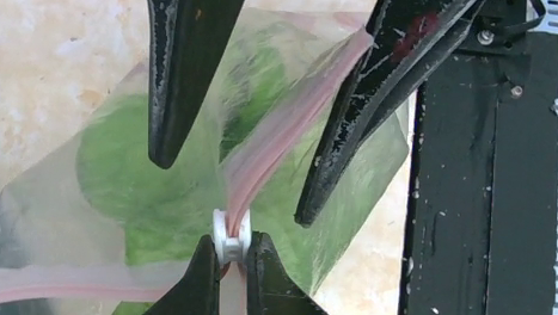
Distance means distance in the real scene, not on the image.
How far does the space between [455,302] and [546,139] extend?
0.16 m

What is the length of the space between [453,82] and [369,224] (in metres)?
0.14

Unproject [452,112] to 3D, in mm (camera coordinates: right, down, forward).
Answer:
(145, -37, 450)

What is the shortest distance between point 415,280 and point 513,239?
86mm

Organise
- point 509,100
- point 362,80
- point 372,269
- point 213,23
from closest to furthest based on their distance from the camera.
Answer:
point 362,80 → point 213,23 → point 372,269 → point 509,100

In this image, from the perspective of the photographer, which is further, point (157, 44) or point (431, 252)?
point (431, 252)

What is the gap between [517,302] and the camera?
1.361 ft

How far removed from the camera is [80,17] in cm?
45.3

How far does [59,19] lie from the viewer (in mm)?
451

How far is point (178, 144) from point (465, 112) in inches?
13.98

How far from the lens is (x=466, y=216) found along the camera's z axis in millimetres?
430

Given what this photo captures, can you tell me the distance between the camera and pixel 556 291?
0.42 meters

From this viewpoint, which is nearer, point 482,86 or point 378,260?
point 378,260

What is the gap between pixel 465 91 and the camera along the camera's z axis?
17.87 inches

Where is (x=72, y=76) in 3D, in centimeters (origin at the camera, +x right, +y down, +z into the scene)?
(-18.1, -7.0, 44.0)

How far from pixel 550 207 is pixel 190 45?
0.39m

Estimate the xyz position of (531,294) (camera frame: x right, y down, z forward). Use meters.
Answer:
(0.198, 0.108, 0.417)

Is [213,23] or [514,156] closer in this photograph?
[213,23]

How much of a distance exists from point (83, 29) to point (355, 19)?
0.789 ft

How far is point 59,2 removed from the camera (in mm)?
455

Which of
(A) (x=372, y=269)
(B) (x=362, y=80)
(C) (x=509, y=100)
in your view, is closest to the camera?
(B) (x=362, y=80)

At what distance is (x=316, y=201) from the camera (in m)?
0.13

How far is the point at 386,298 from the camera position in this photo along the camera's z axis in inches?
16.32
